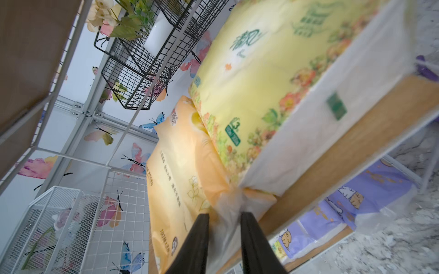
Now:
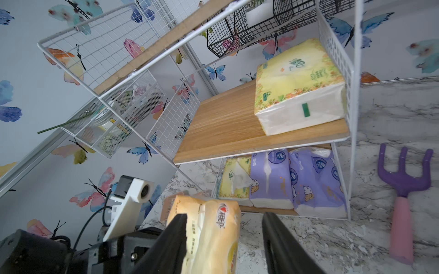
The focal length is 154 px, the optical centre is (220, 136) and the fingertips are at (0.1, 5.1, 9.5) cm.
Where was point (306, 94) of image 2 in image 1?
[331, 71]
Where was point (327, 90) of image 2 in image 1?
[376, 29]
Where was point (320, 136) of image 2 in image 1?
[393, 135]
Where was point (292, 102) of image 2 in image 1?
[307, 111]
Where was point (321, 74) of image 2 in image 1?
[318, 15]
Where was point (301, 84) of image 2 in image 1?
[293, 61]
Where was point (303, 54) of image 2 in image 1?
[245, 22]
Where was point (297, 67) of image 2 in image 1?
[253, 44]
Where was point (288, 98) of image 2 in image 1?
[293, 109]
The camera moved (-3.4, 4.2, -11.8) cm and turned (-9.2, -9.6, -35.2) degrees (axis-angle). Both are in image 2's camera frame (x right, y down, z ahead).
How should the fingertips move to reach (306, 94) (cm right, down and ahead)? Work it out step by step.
Match in image 1: (331, 71)
Lens distortion: small
With the camera's turn undone = (331, 71) rotated by (9.2, 9.6, 35.2) degrees = (413, 132)
Parallax in x = 413 - 306 = 107 px
Pixels from centre = 413 - 220 = 193 px
Depth = (focal length * move right - pixels from centre * move ahead) / parallax = (154 * (-3.4) - 193 * (-11.8)) / 107 = (-523.6 - (-2277.4)) / 107 = 1753.8 / 107 = 16.4 cm
Right of the camera ~ 9.2 cm
Down from the camera ~ -4.2 cm
From the fingertips = (right, down, depth) - fingertips = (9.2, -4.2, 16.4) - (0.1, 5.1, 9.5) = (9.1, -9.3, 6.9) cm
Between the fingers? no
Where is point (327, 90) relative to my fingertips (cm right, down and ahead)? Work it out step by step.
Match in image 1: (376, 29)
Lens distortion: small
With the camera's turn undone = (376, 29) rotated by (9.2, 9.6, 35.2) degrees = (518, 122)
Parallax in x = 518 - 327 = 191 px
Pixels from centre = 518 - 220 = 298 px
Depth = (focal length * move right - pixels from centre * move ahead) / parallax = (154 * (-3.4) - 298 * (-11.8)) / 191 = (-523.6 - (-3516.4)) / 191 = 2992.8 / 191 = 15.7 cm
Right of the camera ~ 10.9 cm
Down from the camera ~ -4.4 cm
From the fingertips = (right, down, depth) - fingertips = (10.9, -4.4, 15.7) - (0.1, 5.1, 9.5) = (10.8, -9.5, 6.2) cm
Between the fingers? no
